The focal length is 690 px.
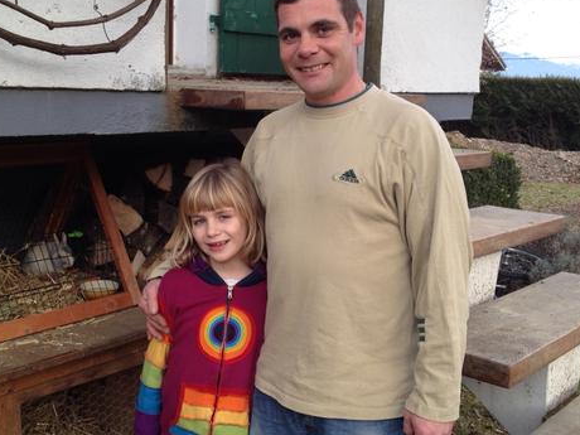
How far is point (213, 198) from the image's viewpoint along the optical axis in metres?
1.93

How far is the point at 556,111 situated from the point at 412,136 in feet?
61.5

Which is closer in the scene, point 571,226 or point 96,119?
point 96,119

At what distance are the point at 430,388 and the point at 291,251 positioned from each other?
0.48 metres

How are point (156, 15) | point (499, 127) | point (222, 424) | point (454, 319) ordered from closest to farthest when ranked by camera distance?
point (454, 319) < point (222, 424) < point (156, 15) < point (499, 127)

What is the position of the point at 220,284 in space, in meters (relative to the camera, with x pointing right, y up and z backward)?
(-0.20, -0.19, -2.01)

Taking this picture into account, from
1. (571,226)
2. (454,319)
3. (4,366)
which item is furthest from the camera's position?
(571,226)

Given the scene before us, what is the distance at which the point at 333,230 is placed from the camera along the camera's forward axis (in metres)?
1.73

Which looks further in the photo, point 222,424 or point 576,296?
point 576,296

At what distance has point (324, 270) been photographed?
1.74 meters

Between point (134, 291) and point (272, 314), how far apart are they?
1.55m

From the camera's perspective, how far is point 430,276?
163cm

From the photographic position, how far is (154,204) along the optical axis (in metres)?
3.82

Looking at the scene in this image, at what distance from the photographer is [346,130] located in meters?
1.76

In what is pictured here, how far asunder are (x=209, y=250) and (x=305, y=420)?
1.78 ft

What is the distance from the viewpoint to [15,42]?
7.85ft

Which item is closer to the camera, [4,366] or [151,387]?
[151,387]

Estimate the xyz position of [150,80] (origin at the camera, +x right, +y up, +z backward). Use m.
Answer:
(-0.60, 0.59, -2.96)

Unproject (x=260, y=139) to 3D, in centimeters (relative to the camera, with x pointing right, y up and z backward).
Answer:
(-9, 23, -199)

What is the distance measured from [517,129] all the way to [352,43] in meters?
18.8

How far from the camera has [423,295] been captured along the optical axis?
1.66 metres

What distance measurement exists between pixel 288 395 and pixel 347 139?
2.25 ft

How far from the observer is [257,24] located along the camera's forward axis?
406 cm
